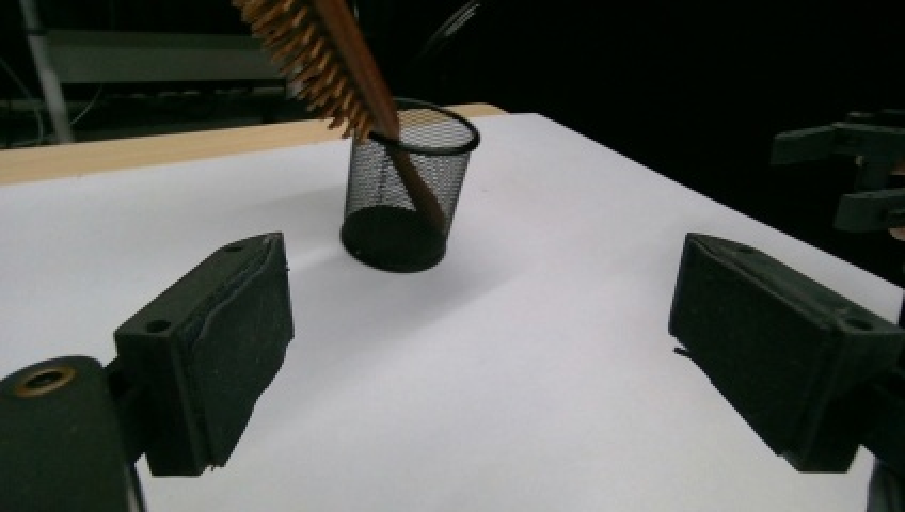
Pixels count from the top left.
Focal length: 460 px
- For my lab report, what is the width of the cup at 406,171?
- Best guess: 74 millimetres.
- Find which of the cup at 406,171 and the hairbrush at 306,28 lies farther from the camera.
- I'd go with the cup.
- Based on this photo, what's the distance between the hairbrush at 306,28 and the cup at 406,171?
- The distance is about 100 millimetres.
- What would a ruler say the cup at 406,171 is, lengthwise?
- 129 millimetres, roughly.
